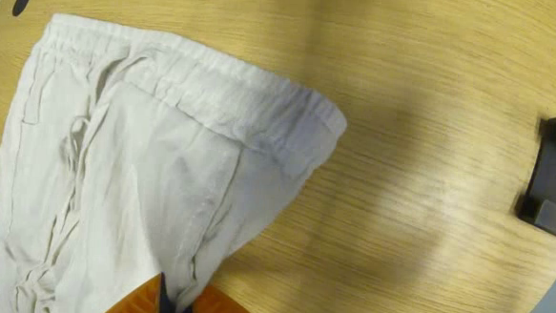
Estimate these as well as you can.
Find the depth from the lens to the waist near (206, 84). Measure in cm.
17.1 cm
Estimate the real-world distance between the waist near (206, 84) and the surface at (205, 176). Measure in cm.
6.1 cm
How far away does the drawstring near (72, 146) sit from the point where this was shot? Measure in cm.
19.5 cm
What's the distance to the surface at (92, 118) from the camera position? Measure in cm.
18.9 cm
